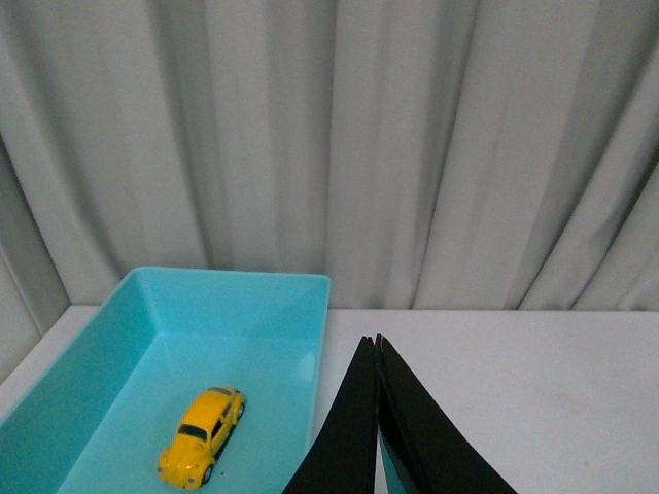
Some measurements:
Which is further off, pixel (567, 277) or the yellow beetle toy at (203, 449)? Probably pixel (567, 277).
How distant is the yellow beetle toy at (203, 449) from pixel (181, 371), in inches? That's roughly 5.5 inches.
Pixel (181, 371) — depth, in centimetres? 49.0 centimetres from the camera.
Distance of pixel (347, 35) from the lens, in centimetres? Approximately 37.7 centimetres.
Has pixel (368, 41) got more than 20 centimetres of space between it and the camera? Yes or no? yes
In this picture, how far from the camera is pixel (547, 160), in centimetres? 44.0 centimetres, roughly.
